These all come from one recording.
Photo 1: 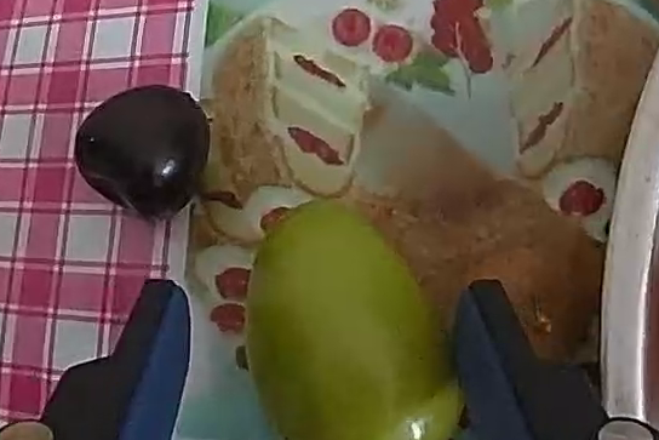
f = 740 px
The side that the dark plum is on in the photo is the left.
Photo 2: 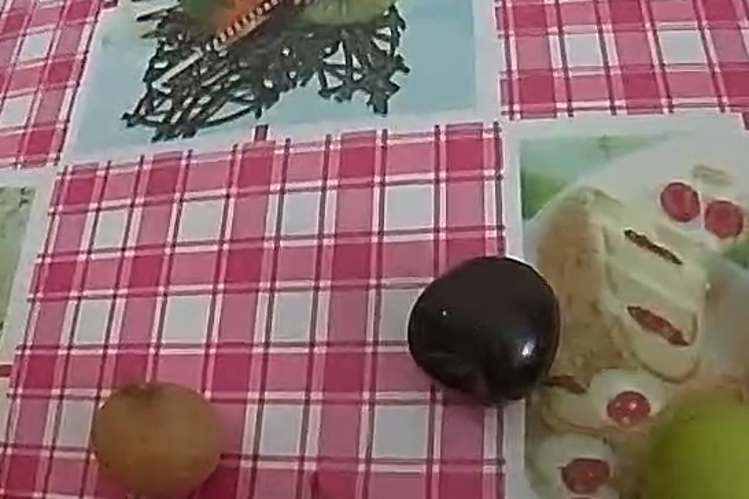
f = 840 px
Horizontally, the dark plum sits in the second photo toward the right.
